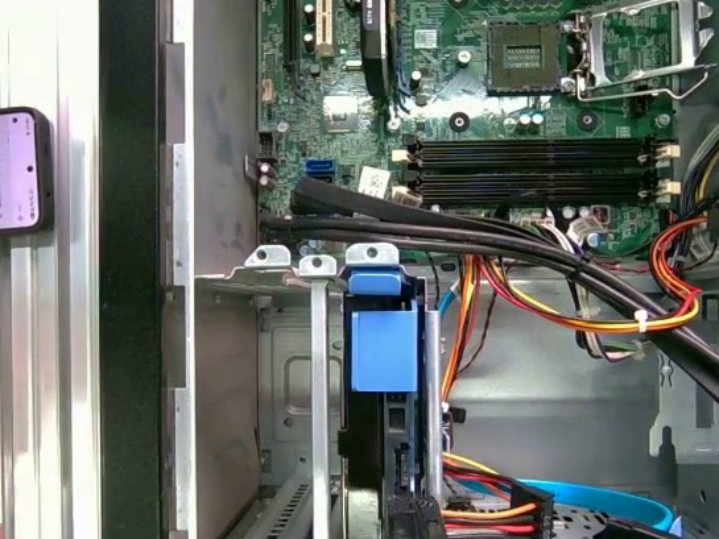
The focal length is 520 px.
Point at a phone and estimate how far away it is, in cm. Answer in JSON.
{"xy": [3, 173], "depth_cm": 32.4}
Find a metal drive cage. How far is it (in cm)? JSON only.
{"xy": [321, 386], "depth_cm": 17.2}
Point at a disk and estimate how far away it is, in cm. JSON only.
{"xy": [383, 426], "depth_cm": 17.3}
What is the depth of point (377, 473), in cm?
17.2
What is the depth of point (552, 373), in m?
0.321
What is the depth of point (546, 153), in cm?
30.0
